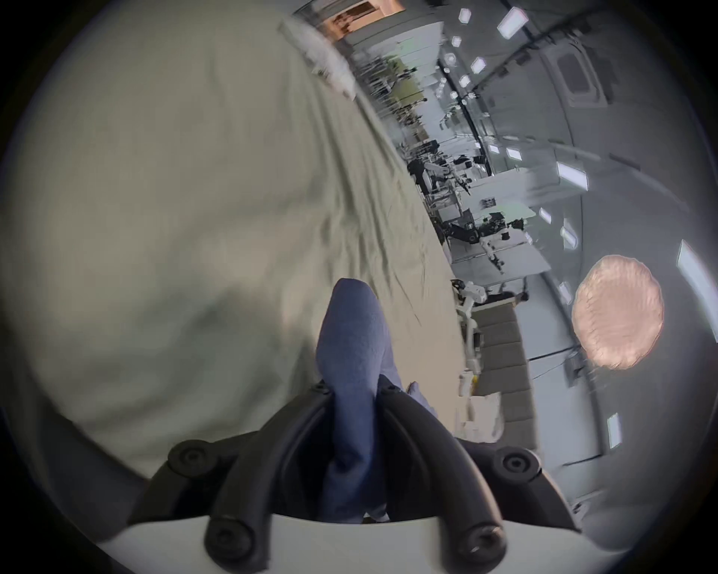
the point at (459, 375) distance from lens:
0.747m
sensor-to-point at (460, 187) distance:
3.431m
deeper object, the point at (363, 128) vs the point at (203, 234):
the point at (363, 128)
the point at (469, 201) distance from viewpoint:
4.976m
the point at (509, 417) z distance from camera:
0.750m
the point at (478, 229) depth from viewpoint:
2.560m
